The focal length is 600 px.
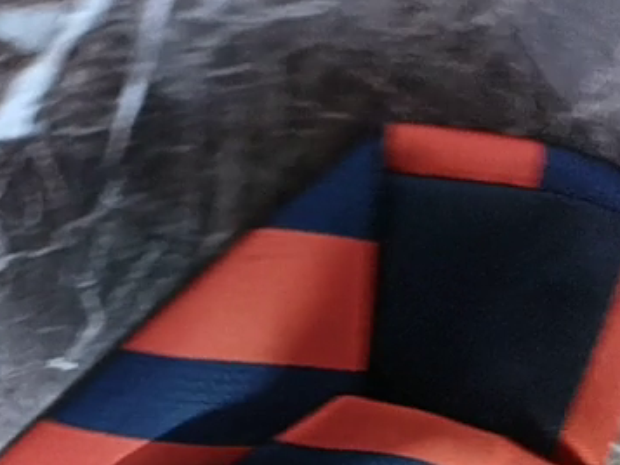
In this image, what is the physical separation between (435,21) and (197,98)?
0.038 metres

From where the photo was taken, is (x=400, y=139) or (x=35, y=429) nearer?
(x=400, y=139)

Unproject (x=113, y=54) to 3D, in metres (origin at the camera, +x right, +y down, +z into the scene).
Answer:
(-0.031, -0.029, 0.089)

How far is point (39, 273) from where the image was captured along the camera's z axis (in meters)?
0.104

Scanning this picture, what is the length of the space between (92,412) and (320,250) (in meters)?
0.058

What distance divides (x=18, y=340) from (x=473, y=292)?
0.088 meters

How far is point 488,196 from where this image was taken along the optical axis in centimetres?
8.8

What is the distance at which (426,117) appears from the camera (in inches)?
3.48

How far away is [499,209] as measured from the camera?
3.49 inches

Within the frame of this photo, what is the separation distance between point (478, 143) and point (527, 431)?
0.169 ft

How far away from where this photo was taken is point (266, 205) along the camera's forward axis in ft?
0.313

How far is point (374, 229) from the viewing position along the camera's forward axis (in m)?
0.092

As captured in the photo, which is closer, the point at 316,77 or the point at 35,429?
the point at 316,77

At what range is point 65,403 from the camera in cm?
11.3

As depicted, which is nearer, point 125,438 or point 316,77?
point 316,77

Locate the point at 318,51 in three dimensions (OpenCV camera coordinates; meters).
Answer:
(0.002, -0.027, 0.087)

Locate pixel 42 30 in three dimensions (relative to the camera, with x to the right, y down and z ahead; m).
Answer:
(-0.044, -0.035, 0.089)

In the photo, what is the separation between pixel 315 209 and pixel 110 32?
0.142ft

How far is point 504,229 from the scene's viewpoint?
9.0 centimetres

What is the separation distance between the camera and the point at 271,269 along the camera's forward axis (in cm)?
9.5

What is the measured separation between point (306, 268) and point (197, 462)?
4.6 cm
